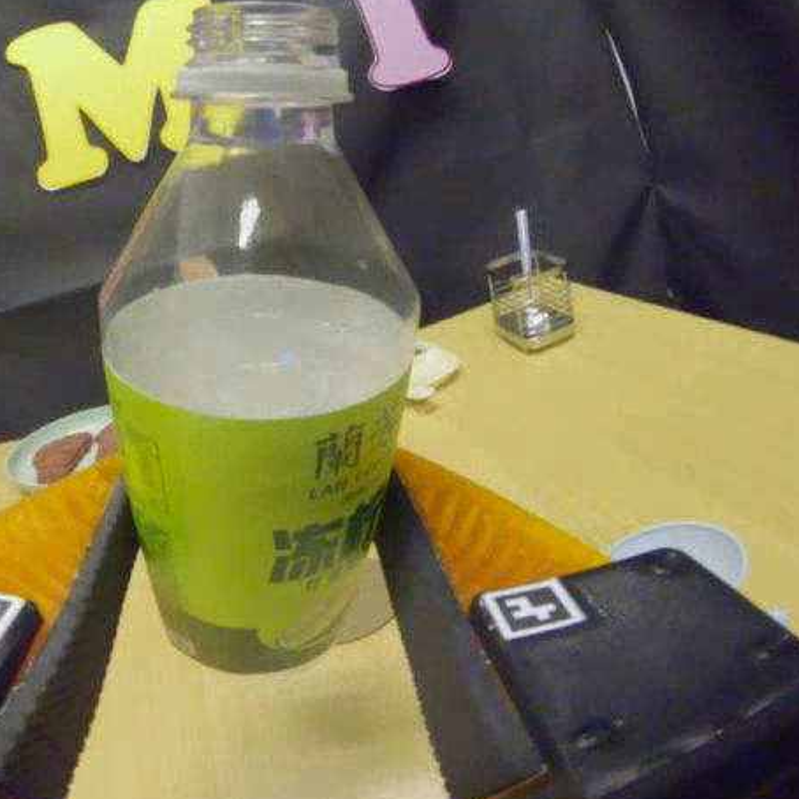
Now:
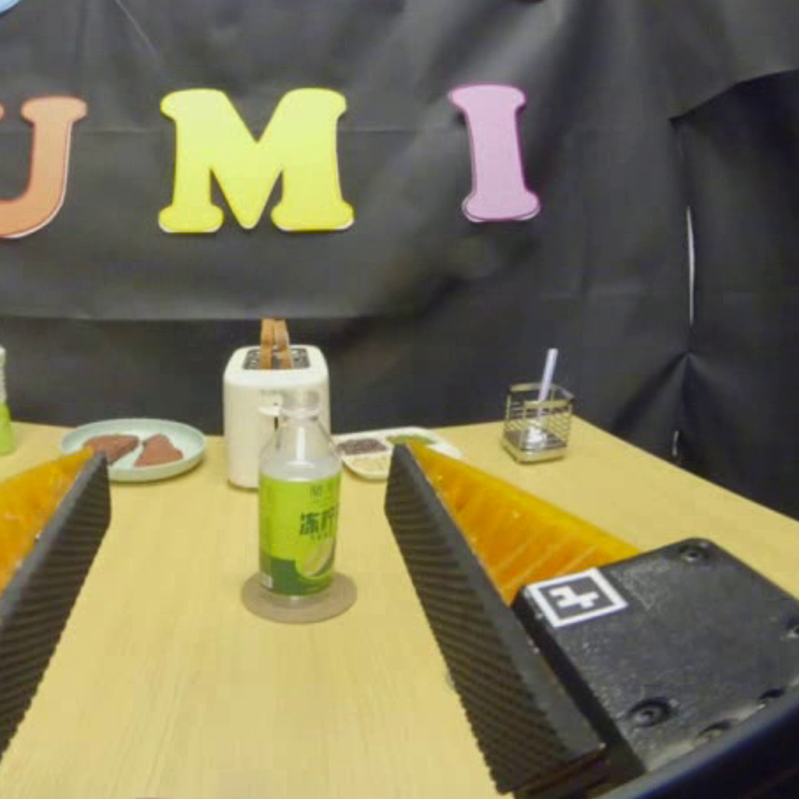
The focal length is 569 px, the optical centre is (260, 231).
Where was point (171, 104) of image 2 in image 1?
[17, 51]
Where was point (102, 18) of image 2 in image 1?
out of view
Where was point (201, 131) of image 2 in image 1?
[57, 70]
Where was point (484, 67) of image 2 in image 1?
out of view
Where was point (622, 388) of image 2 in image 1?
[596, 234]
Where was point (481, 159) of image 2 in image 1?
[375, 24]
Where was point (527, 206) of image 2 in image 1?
[438, 63]
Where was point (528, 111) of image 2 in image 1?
out of view
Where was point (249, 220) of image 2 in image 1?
[137, 152]
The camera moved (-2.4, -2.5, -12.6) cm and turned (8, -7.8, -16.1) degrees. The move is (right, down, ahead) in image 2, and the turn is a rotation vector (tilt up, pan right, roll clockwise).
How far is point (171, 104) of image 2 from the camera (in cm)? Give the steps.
Match in image 1: (17, 51)
Lens distortion: too large to triangulate
Depth by eye ~ 97.2 cm
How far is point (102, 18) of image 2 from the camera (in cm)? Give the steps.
Match in image 1: out of view, so can't triangulate
Depth by eye ~ 97.3 cm
